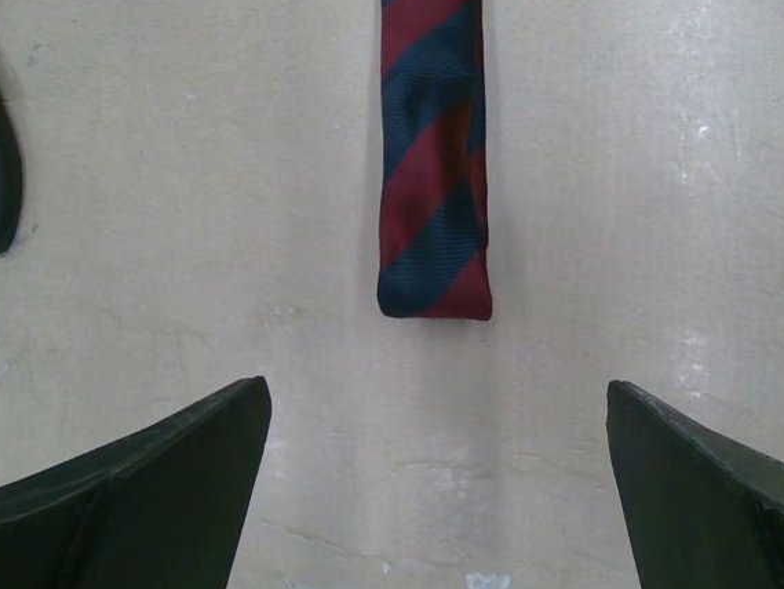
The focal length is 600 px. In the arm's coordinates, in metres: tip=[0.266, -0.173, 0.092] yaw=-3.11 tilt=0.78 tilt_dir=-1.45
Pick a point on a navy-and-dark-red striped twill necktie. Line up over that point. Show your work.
Navy-and-dark-red striped twill necktie: pixel (434, 237)
Where the gripper would land: (463, 346)
Offset right in the picture ~ -0.007 m
Offset up in the picture ~ 0.040 m
Picture right, in the arm's axes = (cos(yaw), sin(yaw)) = (cos(-3.11), sin(-3.11)) = (-1.000, -0.032)
Picture up, in the arm's axes = (-sin(yaw), cos(yaw)) = (0.032, -1.000)
Move = offset right * picture right + offset up * picture up = -0.007 * (-1.000, -0.032) + 0.040 * (0.032, -1.000) = (0.008, -0.040) m
Goal = tip + move = (0.266, -0.173) + (0.008, -0.040) = (0.274, -0.213) m
Length of the move = sqrt(0.008**2 + (-0.040)**2) = 0.041 m
Lined up already (within 0.02 m)? 0.041 >= 0.02, so no
